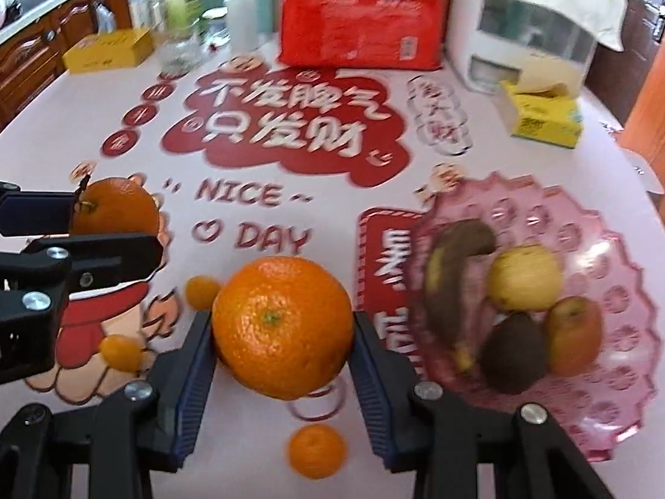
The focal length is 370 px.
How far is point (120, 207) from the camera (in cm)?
12.8
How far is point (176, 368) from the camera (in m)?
0.087
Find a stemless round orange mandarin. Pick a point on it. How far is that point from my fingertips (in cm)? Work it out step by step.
Where the fingertips would meet: at (284, 325), depth ~ 12.9 cm
Stemless round orange mandarin: at (281, 313), depth ~ 9.9 cm
Ahead = object depth - fingertip depth = 9.9 - 12.9 = -3.0 cm
Right of the fingertips ~ -0.1 cm
Down from the fingertips ~ -1.2 cm
Distance = sqrt(ahead**2 + right**2 + down**2) = sqrt((-3.0)**2 + (-0.1)**2 + (-1.2)**2) = 3.2 cm
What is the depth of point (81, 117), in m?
0.526
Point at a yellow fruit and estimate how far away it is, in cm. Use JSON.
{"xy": [315, 449], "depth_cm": 20.5}
